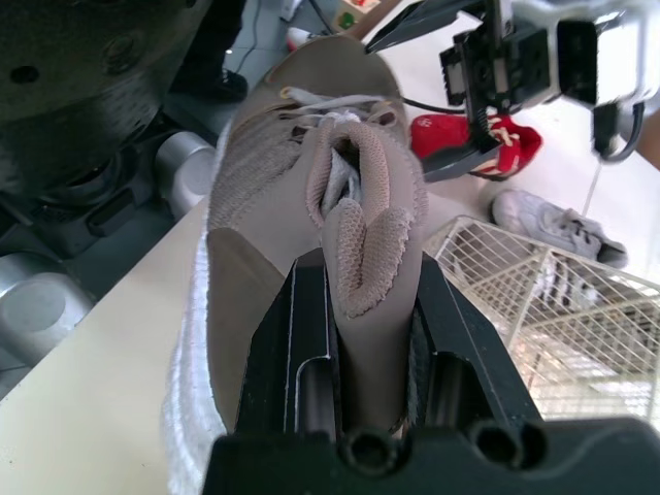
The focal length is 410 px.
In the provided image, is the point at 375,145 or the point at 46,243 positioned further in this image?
the point at 46,243

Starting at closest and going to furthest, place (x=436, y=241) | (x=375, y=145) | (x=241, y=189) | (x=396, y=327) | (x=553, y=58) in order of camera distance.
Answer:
(x=396, y=327) → (x=375, y=145) → (x=241, y=189) → (x=553, y=58) → (x=436, y=241)

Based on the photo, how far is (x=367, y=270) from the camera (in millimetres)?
68

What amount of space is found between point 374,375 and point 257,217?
0.06 m

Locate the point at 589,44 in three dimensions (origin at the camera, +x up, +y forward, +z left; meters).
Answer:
(0.095, 0.184, -0.122)

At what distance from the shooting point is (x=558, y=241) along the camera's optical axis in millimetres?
438

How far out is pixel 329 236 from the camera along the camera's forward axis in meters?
0.07

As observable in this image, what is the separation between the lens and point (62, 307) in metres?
0.42

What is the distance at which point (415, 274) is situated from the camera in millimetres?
68

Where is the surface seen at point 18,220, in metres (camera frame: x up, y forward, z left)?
(0.029, 0.406, 0.313)

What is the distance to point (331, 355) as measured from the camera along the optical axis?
0.194ft

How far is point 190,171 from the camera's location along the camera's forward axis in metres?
0.49

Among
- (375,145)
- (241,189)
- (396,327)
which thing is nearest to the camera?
(396,327)

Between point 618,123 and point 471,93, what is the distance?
8.0cm

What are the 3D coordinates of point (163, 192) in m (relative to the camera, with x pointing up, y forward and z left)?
(0.068, 0.487, 0.198)

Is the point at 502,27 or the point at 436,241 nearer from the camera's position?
the point at 502,27

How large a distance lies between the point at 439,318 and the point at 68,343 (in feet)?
1.06

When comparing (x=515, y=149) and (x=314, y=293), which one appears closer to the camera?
(x=314, y=293)

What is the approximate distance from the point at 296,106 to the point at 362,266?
0.12 metres

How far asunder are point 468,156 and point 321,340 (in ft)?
0.67

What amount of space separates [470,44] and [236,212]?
18.6 cm

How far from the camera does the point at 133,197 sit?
45.5 centimetres

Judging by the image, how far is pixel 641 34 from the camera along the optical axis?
0.18 m
